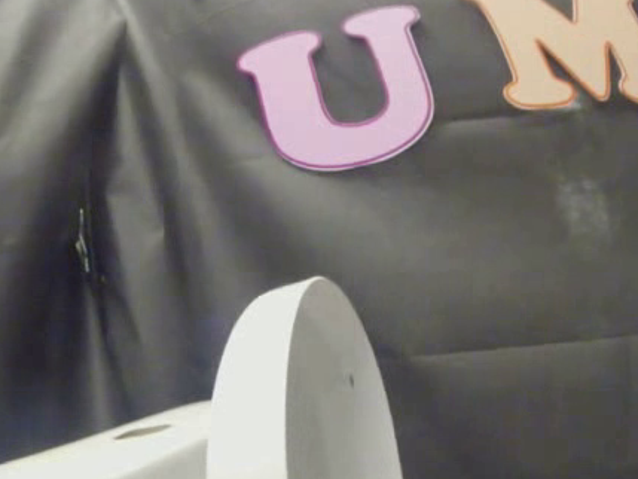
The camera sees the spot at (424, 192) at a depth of 71 centimetres.
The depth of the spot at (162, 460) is 22 centimetres.
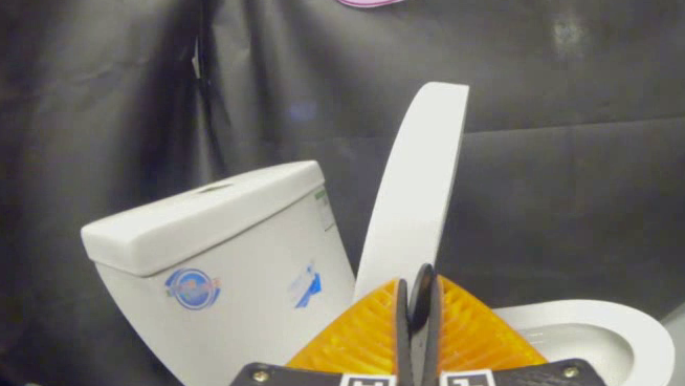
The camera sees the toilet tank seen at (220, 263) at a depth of 29 centimetres.
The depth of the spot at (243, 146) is 75 centimetres.
